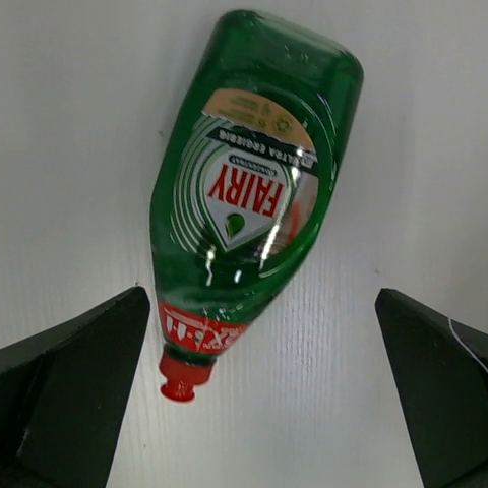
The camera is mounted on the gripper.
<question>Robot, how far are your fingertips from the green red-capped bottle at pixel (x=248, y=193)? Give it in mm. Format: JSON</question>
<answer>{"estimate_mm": 70}</answer>
